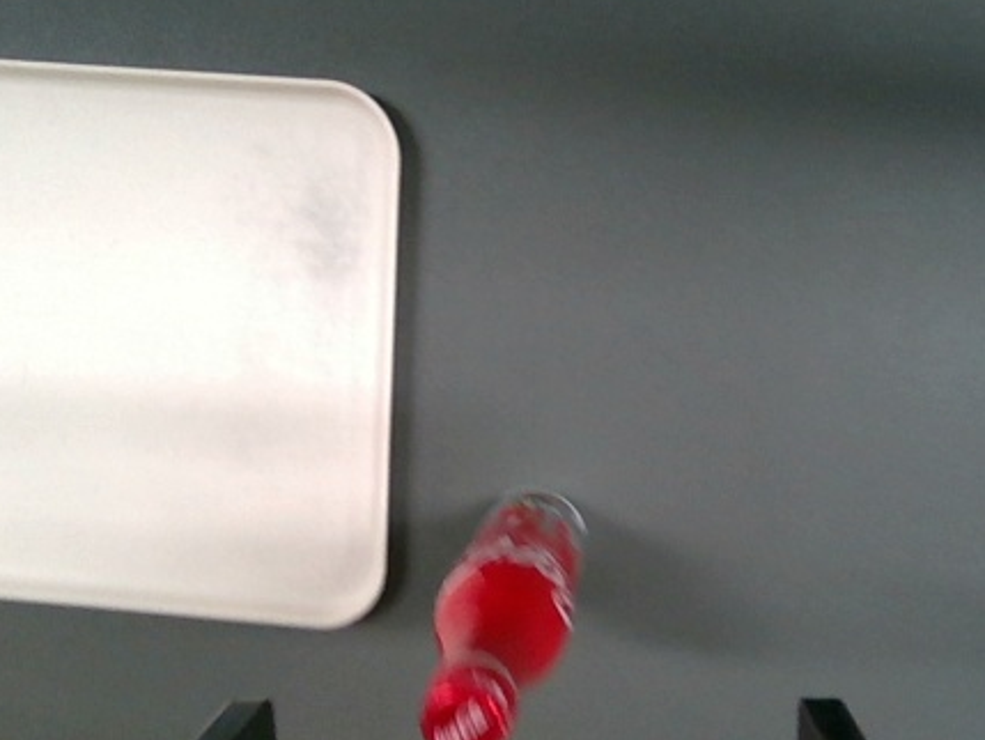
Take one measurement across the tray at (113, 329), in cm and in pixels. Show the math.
Actual size ≈ 27.3 cm
Edge pixels: (92, 607), (128, 70)
Size in the image = √((128 − 92)² + (607 − 70)²) = 538 px
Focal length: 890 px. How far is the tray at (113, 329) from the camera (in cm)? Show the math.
Depth = focal length × actual size / size in the image = 890 × 27.3 / 538 = 45.2 cm
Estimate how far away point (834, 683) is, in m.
0.457
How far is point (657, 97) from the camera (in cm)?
41.3
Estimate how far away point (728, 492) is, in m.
0.442
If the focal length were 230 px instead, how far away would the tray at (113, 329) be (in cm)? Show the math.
Depth = focal length × actual size / size in the image = 230 × 27.3 / 538 = 11.7 cm
